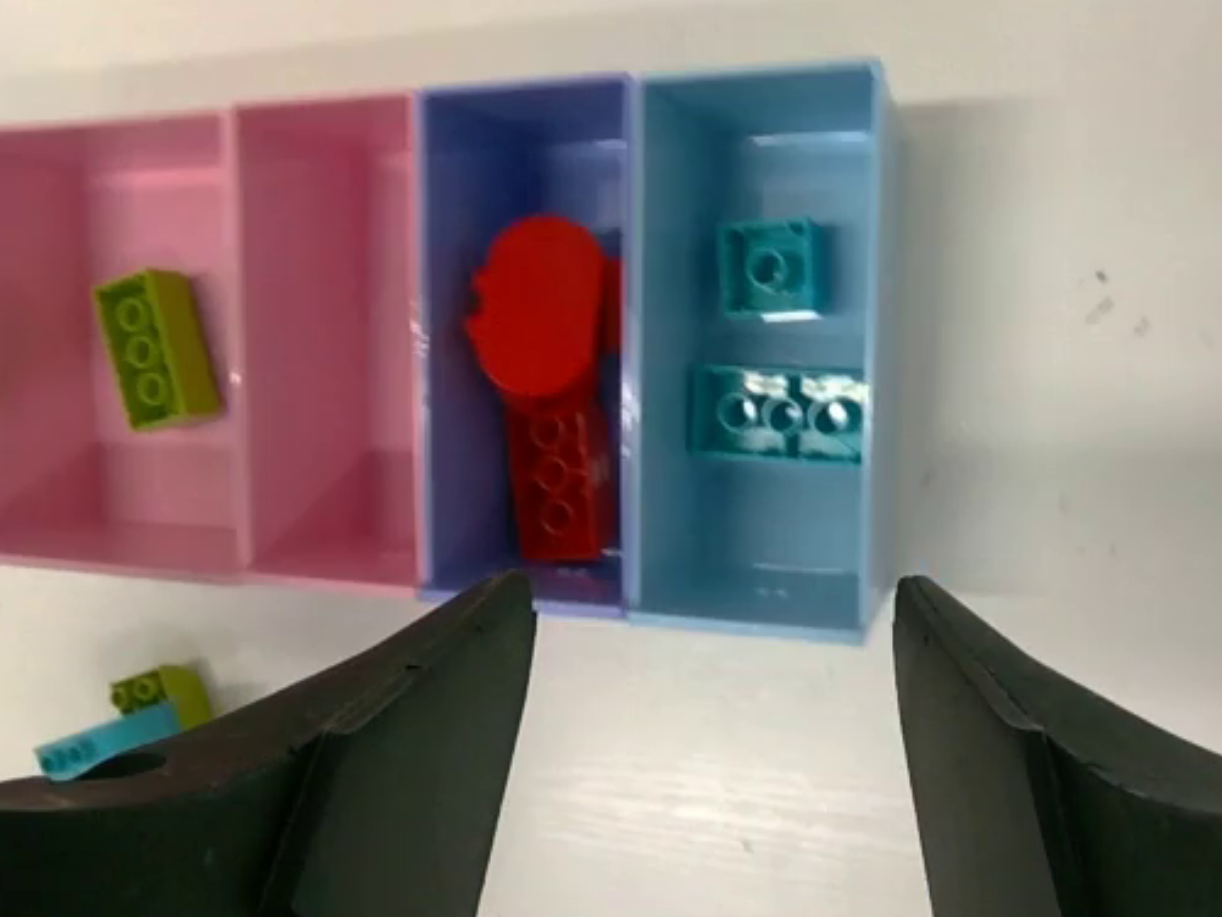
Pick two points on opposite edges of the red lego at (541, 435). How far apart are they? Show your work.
Actual size ≈ 12.4 cm
Edge pixels: (541, 218), (541, 559)
Apparent size = 559 - 218 = 341 px
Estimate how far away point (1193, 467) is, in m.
0.318
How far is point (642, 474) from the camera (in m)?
0.297
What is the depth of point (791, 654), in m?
0.361
